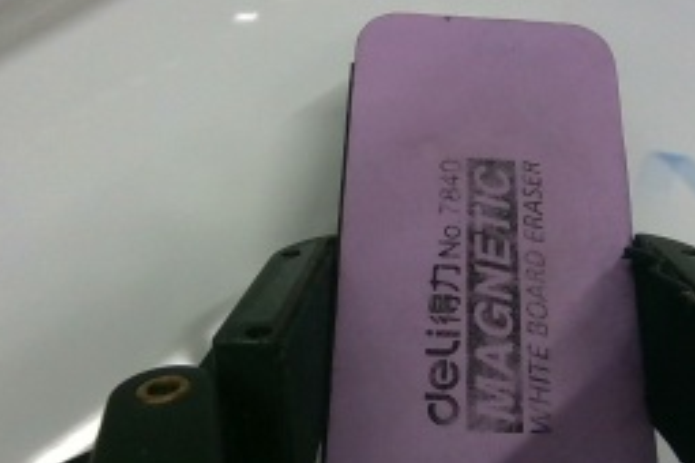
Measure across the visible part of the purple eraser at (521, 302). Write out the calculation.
True size ≈ 4.4 cm
Endpoints: (339, 302), (633, 302)
Size in the image = 633 - 339 = 294 px
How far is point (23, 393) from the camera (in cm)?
12.0
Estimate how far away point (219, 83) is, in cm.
14.5
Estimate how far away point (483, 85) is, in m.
0.101
